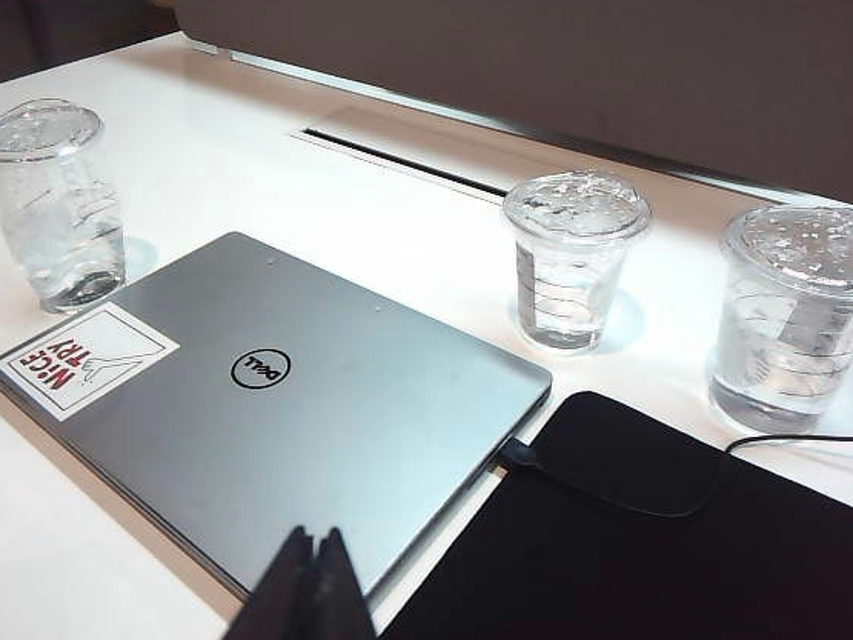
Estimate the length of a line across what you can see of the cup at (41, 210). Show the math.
Actual size ~ 8.1 cm
Edge pixels: (2, 230), (104, 178)
Size in the image = sqrt((104 - 2)**2 + (230 - 178)**2) = 114 px
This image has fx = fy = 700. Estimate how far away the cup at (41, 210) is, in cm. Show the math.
Depth = focal length * actual size / size in the image = 700 * 8.1 / 114 = 49.7 cm
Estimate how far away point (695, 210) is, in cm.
67.1
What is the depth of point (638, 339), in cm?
51.5
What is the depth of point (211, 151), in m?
0.828
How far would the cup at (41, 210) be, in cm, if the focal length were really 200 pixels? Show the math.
Depth = focal length * actual size / size in the image = 200 * 8.1 / 114 = 14.2 cm
